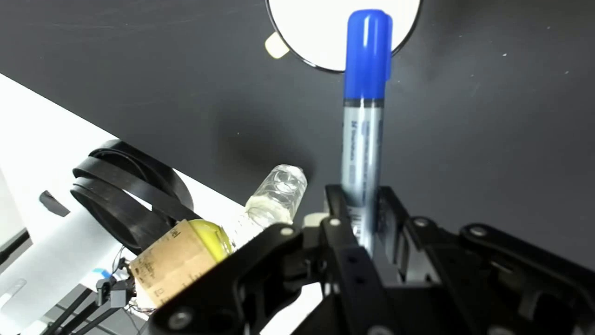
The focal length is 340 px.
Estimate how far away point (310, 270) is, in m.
0.12
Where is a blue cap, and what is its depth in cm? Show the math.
Pixel: (370, 22)
Edges: (346, 53), (390, 56)
Size in the image = √((390 - 346)² + (56 - 53)²) = 44 px
Real size ≈ 1.9 cm
Distance from the camera = focal length · real size / size in the image = 340 · 1.9 / 44 = 14.7 cm
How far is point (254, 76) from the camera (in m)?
0.36
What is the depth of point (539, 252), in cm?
10.8
